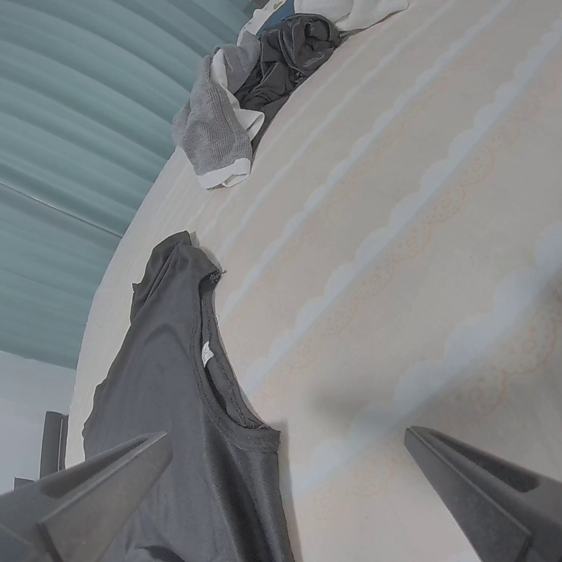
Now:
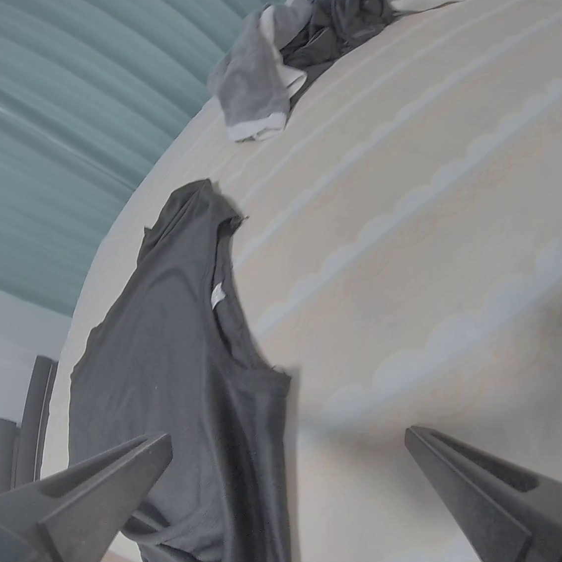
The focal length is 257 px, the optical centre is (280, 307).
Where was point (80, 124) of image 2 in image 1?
[60, 180]
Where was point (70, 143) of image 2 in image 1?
[53, 199]
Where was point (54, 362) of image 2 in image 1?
[64, 417]
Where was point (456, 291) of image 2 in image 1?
[419, 339]
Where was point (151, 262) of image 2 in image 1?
[143, 318]
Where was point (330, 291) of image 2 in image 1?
[305, 346]
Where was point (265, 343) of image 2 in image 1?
[254, 399]
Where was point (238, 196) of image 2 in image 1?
[215, 248]
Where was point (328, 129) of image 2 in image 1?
[289, 172]
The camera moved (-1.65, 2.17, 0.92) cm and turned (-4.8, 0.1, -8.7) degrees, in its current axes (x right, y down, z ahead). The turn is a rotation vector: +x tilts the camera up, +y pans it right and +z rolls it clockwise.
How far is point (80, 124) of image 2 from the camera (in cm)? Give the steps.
Same point in image 1: (60, 180)
Lens distortion: too large to triangulate
Depth by eye ≈ 105.4 cm
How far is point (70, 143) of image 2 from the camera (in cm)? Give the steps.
Same point in image 1: (53, 199)
Lens distortion: too large to triangulate
Depth by eye ≈ 110.9 cm
